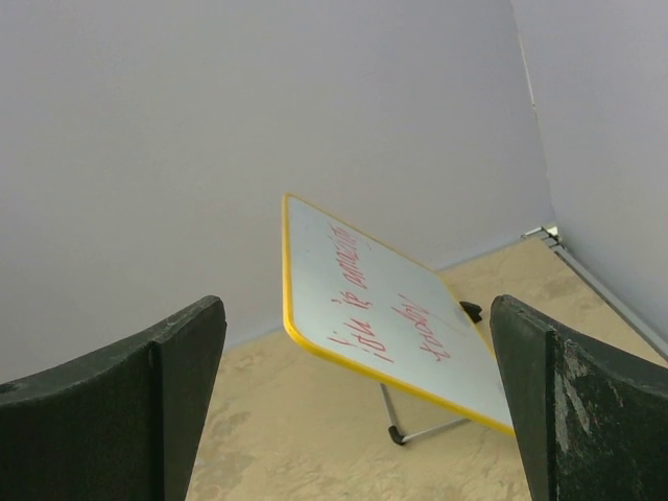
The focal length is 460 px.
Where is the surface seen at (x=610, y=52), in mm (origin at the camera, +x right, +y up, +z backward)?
(266, 191, -420)

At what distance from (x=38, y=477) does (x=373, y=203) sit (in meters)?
0.690

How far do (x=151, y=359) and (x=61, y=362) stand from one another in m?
0.928

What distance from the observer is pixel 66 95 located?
0.672m

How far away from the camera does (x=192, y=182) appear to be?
724 mm

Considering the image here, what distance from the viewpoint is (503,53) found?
638 mm

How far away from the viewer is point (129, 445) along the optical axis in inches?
3.56

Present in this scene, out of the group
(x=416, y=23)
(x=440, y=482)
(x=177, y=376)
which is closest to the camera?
(x=177, y=376)

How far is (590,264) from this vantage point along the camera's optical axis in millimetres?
655

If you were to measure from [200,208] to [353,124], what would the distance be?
0.277 m

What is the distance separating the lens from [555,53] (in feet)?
1.749

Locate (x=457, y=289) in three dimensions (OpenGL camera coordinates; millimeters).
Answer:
(191, -61, -690)

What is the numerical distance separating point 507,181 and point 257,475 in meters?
0.563

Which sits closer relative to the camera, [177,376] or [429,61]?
[177,376]

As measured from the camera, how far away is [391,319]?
432mm

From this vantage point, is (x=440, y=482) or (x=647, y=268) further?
(x=647, y=268)

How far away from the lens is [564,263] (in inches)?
24.98

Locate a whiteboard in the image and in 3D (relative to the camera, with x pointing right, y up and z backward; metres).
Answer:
[412,334], at (0.076, -0.080, -0.428)
